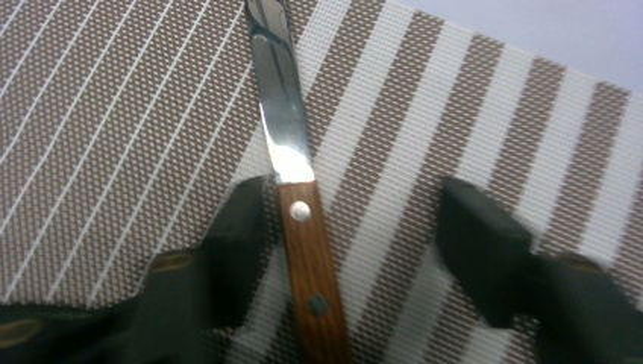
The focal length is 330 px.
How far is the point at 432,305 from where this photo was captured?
10.3 cm

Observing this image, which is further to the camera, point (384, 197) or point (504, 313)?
point (384, 197)

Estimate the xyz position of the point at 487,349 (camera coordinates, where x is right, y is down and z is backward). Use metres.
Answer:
(0.051, 0.052, -0.101)

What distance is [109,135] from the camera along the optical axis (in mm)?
113

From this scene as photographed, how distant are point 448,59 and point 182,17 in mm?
97

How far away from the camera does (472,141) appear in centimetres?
11.1

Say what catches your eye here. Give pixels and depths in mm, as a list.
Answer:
- knife [304, 228]: 82 mm
- brown striped placemat [114, 114]: 114 mm

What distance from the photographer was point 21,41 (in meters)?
0.12

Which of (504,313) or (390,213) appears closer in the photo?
(504,313)

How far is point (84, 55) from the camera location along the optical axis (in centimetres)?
11.8

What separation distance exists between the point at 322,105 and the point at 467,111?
5.0 cm

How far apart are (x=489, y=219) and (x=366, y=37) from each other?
79 mm

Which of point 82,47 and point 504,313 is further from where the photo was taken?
point 82,47

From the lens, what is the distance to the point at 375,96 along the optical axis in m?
0.11

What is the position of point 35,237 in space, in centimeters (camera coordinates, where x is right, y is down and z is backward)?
(-9.4, 1.9, -10.8)

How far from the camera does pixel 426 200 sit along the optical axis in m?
0.11

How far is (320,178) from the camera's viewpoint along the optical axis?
0.11m

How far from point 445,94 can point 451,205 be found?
0.163 feet
